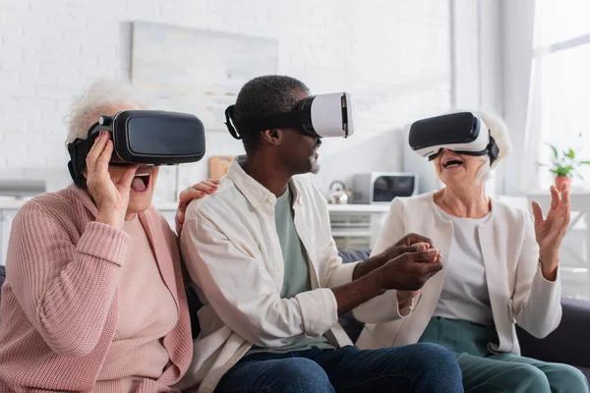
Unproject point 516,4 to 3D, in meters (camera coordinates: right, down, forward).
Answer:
(1.92, -1.66, 5.51)

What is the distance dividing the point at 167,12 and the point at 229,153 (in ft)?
3.63

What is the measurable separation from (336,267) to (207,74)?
10.3 ft

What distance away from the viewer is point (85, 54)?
4324mm

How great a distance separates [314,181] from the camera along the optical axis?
5031mm

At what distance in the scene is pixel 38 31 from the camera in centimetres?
421

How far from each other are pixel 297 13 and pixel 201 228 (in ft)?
12.5

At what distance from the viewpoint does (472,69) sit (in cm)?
566

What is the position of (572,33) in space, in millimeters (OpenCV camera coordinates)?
(2139, -1253, 4902)

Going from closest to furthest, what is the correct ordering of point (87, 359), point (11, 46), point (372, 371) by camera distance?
point (87, 359)
point (372, 371)
point (11, 46)

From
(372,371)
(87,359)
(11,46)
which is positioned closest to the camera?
(87,359)

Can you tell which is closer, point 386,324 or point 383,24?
point 386,324

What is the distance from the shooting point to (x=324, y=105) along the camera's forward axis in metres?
1.61

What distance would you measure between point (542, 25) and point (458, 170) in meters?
3.76

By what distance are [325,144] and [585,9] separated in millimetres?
2216

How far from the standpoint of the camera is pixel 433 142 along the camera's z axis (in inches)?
76.4

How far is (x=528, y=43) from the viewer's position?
535 cm

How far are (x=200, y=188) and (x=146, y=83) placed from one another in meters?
3.06

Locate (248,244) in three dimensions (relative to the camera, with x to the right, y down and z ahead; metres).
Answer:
(-0.12, 0.12, 1.59)

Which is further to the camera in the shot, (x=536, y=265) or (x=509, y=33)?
(x=509, y=33)

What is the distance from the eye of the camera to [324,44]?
514 cm

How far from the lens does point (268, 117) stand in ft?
5.53

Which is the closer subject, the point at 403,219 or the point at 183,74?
the point at 403,219
